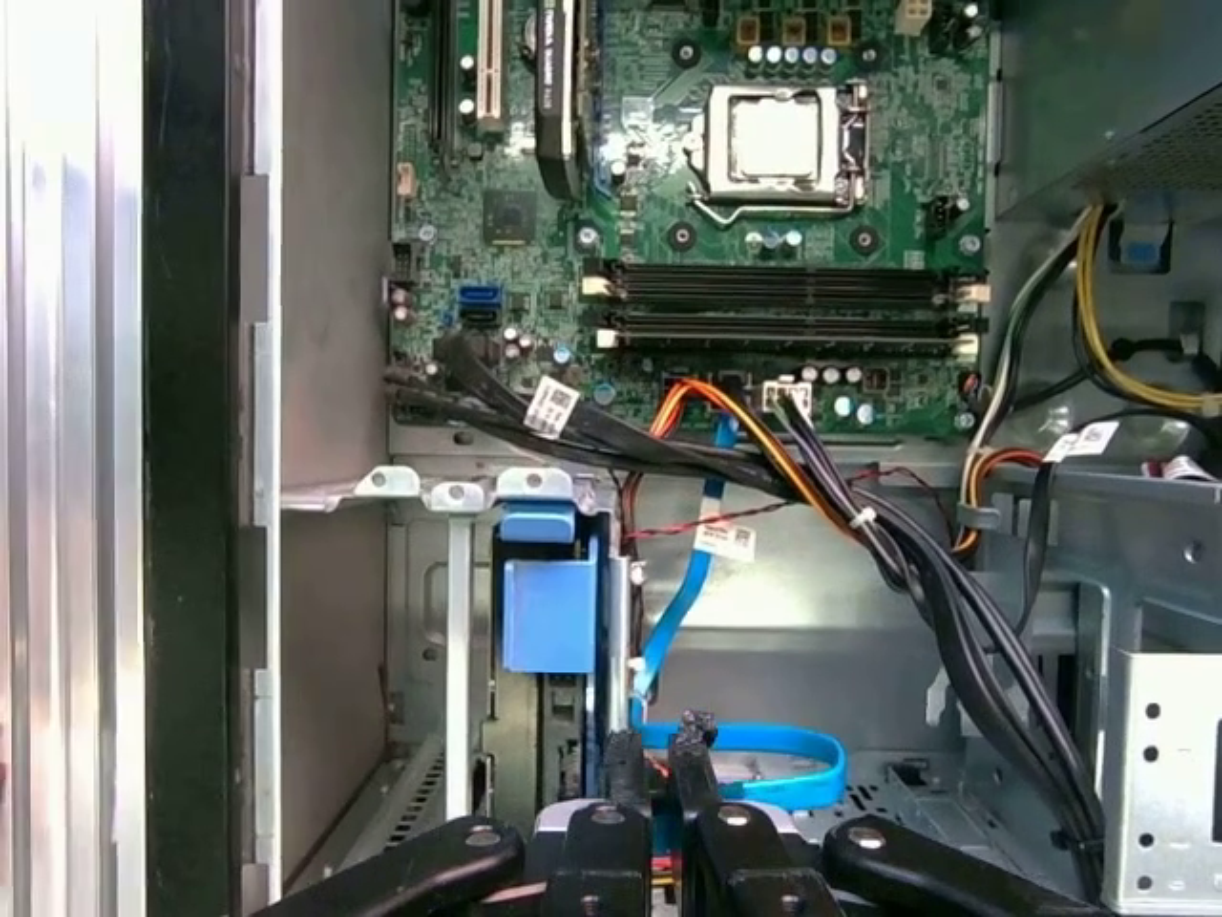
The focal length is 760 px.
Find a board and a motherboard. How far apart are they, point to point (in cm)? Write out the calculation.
Board: at (472, 211), depth ≈ 31.1 cm
Motherboard: at (655, 191), depth ≈ 30.9 cm
Difference across the image ≈ 7.6 cm
Depth difference = 31.1 − 30.9 = 0.2 cm
Straight-line distance = √(difference across the image² + depth difference²) = √(7.6² + 0.2²) = 7.6 cm
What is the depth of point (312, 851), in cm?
23.4
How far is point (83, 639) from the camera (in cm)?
34.0
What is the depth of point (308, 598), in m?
0.24
